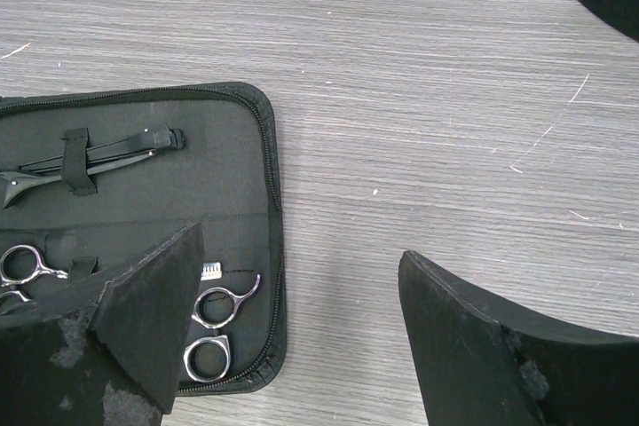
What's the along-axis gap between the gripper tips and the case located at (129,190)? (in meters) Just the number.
0.09
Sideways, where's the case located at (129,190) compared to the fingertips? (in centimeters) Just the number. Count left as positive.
11
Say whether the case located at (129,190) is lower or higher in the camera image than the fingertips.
higher
